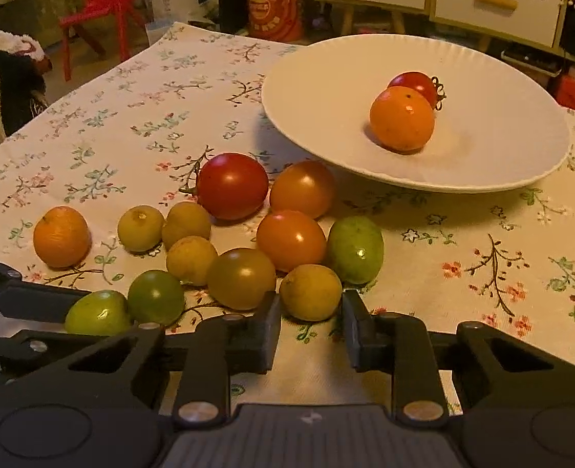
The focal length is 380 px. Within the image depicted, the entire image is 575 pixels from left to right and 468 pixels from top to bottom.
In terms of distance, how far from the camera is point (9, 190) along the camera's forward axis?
0.856ft

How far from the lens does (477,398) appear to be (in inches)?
2.56

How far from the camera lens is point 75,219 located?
198 millimetres

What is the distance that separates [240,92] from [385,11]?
0.965 metres

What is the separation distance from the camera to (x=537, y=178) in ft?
0.517

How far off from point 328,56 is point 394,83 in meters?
0.063

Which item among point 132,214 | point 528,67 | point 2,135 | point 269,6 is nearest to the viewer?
point 132,214

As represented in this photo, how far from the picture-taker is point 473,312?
156 mm

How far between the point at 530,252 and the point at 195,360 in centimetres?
17.8

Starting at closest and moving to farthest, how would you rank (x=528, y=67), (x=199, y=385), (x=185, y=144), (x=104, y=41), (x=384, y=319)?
1. (x=199, y=385)
2. (x=384, y=319)
3. (x=185, y=144)
4. (x=528, y=67)
5. (x=104, y=41)

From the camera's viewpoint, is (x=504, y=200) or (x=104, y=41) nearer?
(x=504, y=200)

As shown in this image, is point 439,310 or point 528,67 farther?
point 528,67

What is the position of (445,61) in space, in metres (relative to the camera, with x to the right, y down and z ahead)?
(0.132, -0.144, 0.277)

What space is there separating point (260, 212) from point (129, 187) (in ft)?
0.323

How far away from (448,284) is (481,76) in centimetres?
19.4

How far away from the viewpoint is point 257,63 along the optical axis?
14.49 inches

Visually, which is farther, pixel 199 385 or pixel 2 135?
pixel 2 135

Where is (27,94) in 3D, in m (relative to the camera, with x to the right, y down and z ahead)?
(-0.410, -0.208, 0.463)

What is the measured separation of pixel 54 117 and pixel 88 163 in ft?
0.448

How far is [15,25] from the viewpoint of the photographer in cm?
143.2

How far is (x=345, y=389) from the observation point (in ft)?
0.461

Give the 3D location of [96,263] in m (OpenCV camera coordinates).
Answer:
(-0.112, 0.018, 0.203)

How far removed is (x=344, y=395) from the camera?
0.139 m
